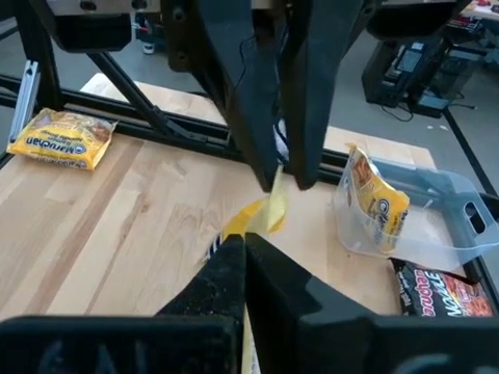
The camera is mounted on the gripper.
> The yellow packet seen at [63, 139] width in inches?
5 in
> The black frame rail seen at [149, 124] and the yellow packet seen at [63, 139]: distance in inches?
6 in
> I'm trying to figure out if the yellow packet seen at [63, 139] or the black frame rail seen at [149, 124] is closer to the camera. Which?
the yellow packet
